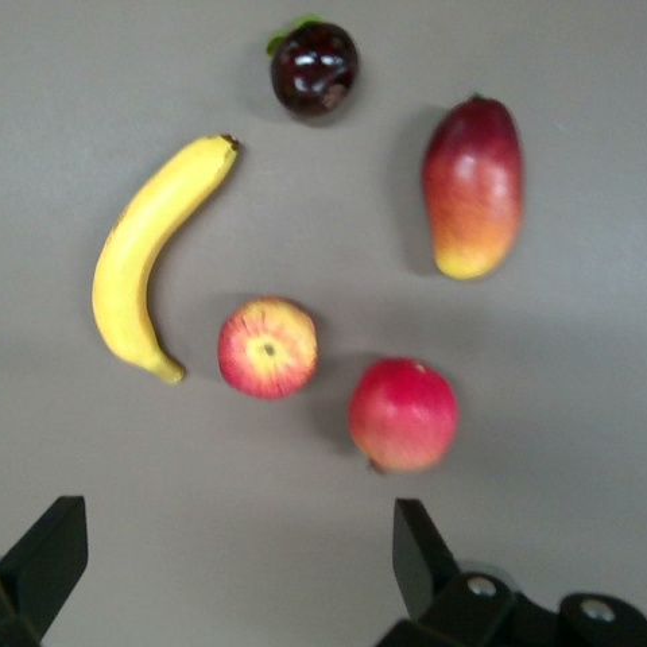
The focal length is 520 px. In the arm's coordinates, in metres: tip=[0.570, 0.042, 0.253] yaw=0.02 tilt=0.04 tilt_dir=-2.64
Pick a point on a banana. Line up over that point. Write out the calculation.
Banana: pixel (150, 258)
Going straight down, the gripper lands at: (269, 387)
Offset right in the picture ≈ -0.087 m
Offset up in the picture ≈ 0.091 m
Picture right, in the arm's axes = (cos(yaw), sin(yaw)) = (cos(0.02), sin(0.02)) = (1.000, 0.020)
Picture up, in the arm's axes = (-sin(yaw), cos(yaw)) = (-0.020, 1.000)
Move = offset right * picture right + offset up * picture up = -0.087 * (1.000, 0.020) + 0.091 * (-0.020, 1.000) = (-0.089, 0.089) m
Target = tip + move = (0.570, 0.042) + (-0.089, 0.089) = (0.481, 0.131) m
Length of the move = sqrt((-0.089)^2 + 0.089^2) = 0.126 m
Already lined up (within 0.02 m)? 0.126 >= 0.02, so no
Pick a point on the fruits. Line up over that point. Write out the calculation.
Fruits: pixel (267, 351)
Going straight down, the gripper lands at: (269, 387)
Offset right in the picture ≈ 0.000 m
Offset up in the picture ≈ 0.026 m
Picture right, in the arm's axes = (cos(yaw), sin(yaw)) = (cos(0.02), sin(0.02)) = (1.000, 0.020)
Picture up, in the arm's axes = (-sin(yaw), cos(yaw)) = (-0.020, 1.000)
Move = offset right * picture right + offset up * picture up = 0.000 * (1.000, 0.020) + 0.026 * (-0.020, 1.000) = (-0.001, 0.026) m
Target = tip + move = (0.570, 0.042) + (-0.001, 0.026) = (0.569, 0.068) m
Length of the move = sqrt((-0.001)^2 + 0.026^2) = 0.026 m
Already lined up (within 0.02 m)? 0.026 >= 0.02, so no
